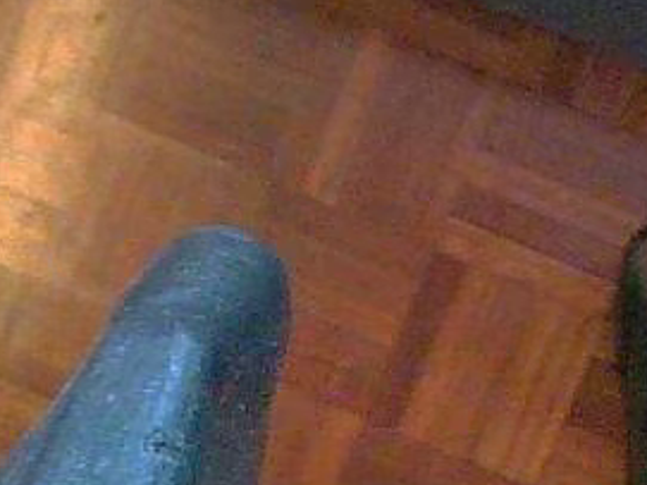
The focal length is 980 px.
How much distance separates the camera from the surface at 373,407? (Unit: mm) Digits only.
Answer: 677
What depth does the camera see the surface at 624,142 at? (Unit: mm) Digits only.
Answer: 641
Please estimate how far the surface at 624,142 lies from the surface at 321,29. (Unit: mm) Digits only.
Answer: 223
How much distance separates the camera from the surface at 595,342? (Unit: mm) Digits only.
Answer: 649
